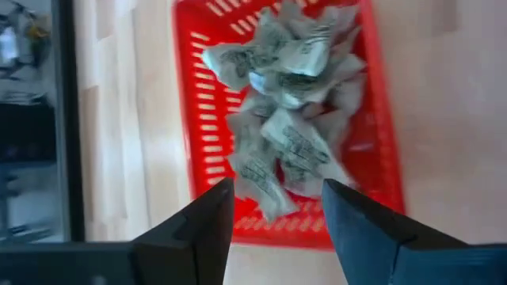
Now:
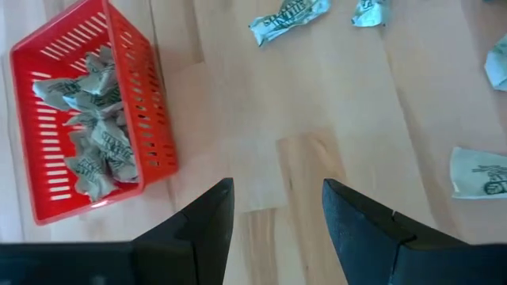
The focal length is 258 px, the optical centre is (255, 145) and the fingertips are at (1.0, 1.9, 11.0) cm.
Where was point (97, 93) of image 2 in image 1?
[307, 72]
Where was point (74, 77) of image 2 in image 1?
[238, 41]
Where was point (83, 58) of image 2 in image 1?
[252, 15]
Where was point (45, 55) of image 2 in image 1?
[209, 10]
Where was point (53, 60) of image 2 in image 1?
[216, 17]
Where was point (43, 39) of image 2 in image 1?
out of view
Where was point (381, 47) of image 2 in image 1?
out of view
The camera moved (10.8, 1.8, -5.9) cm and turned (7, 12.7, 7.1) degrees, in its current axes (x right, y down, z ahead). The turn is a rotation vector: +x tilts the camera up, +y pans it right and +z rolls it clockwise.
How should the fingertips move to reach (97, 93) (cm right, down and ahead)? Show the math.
Match in image 1: (307, 72)
Lens distortion: small
Without the rotation = (307, 72) rotated by (-7, -12.7, -7.1) degrees = (242, 104)
Disparity in x = 242 - 97 = 145 px
Pixels from centre = 242 - 255 = -13 px
Depth = (focal length × move right - pixels from centre × move ahead) / disparity = (258 × 10.8 - (-13) × (-5.9)) / 145 = (2786.4 - 76.7) / 145 = 2709.7 / 145 = 18.7 cm
Right of the camera ≈ -11.6 cm
Down from the camera ≈ -3.8 cm
From the fingertips = (right, down, depth) - fingertips = (-11.6, -3.8, 18.7) - (1.0, 1.9, 11.0) = (-12.6, -5.7, 7.7) cm
Between the fingers? no
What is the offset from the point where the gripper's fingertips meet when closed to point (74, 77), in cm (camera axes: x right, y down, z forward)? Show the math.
Match in image 1: (238, 41)
Lens distortion: small
Without the rotation = (238, 41) rotated by (-7, -12.7, -7.1) degrees = (170, 79)
Disparity in x = 170 - 74 = 96 px
Pixels from centre = 170 - 255 = -85 px
Depth = (focal length × move right - pixels from centre × move ahead) / disparity = (258 × 10.8 - (-85) × (-5.9)) / 96 = (2786.4 - 501.5) / 96 = 2284.9 / 96 = 23.8 cm
Right of the camera ≈ -17.0 cm
Down from the camera ≈ -6.4 cm
From the fingertips = (right, down, depth) - fingertips = (-17.0, -6.4, 23.8) - (1.0, 1.9, 11.0) = (-18.0, -8.3, 12.8) cm
Between the fingers? no
